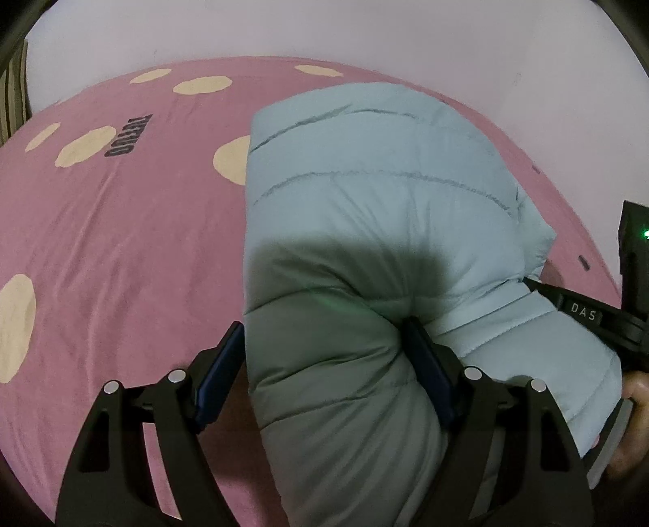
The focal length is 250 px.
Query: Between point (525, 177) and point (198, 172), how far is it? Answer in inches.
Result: 23.8 inches.
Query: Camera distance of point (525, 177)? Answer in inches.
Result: 15.7 inches.
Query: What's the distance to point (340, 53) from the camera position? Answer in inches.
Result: 20.1 inches.
